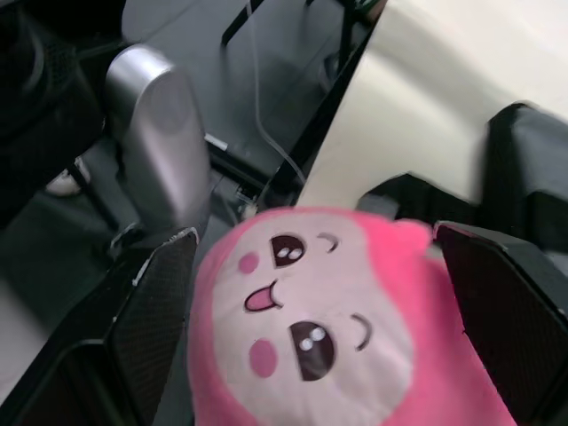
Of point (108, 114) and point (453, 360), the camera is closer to point (453, 360).
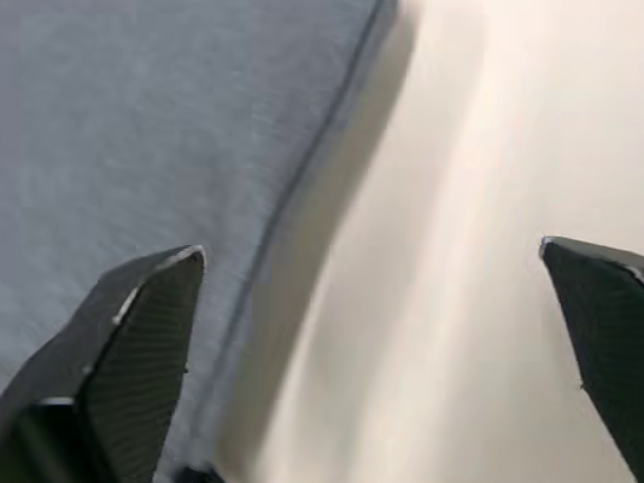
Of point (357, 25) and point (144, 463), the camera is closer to point (144, 463).
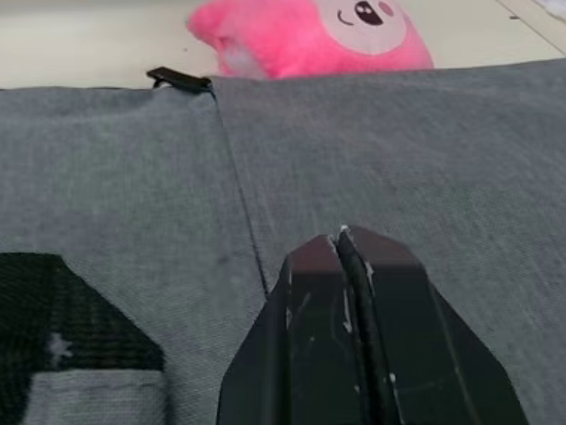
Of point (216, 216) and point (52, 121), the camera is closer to point (216, 216).
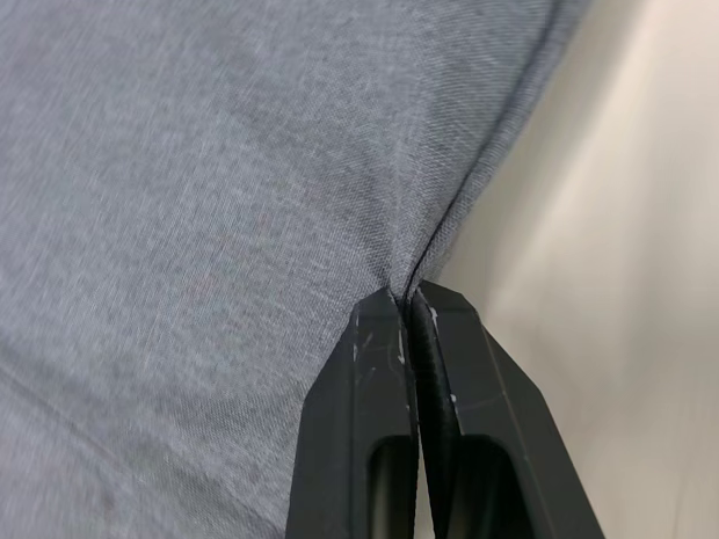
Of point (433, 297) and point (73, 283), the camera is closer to point (433, 297).
